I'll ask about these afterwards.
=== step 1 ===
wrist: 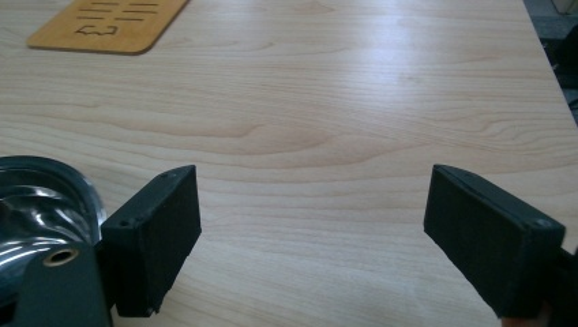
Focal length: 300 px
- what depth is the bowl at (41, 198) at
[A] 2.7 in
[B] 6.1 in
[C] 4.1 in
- B
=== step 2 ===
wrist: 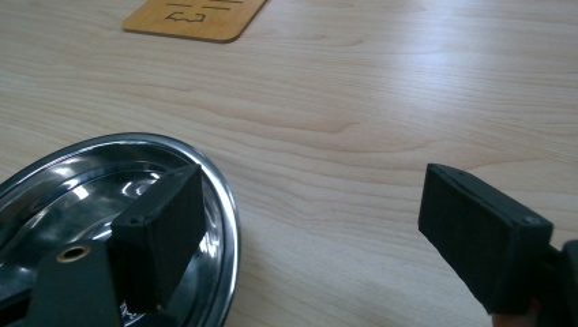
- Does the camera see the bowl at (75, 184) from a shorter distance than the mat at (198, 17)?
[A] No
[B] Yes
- B
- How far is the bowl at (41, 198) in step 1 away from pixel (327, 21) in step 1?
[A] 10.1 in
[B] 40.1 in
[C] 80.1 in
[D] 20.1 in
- A
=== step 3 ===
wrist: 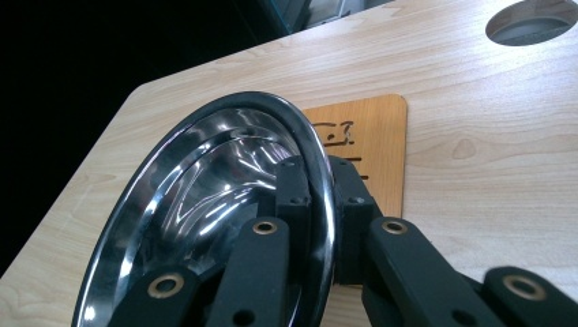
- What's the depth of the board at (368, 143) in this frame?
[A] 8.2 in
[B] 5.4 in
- A
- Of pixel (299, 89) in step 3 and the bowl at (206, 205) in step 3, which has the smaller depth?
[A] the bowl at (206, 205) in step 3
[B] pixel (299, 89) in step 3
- A
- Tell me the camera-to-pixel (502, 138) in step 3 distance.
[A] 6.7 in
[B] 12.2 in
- A
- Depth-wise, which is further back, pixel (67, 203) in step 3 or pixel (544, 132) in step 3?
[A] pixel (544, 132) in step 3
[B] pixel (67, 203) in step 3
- B
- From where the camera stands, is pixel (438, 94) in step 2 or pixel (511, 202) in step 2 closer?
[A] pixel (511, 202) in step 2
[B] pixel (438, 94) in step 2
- A
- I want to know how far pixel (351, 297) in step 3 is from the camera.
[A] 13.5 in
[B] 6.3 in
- B
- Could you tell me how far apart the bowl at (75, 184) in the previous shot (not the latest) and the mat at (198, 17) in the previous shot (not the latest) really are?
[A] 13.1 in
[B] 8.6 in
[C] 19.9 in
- B
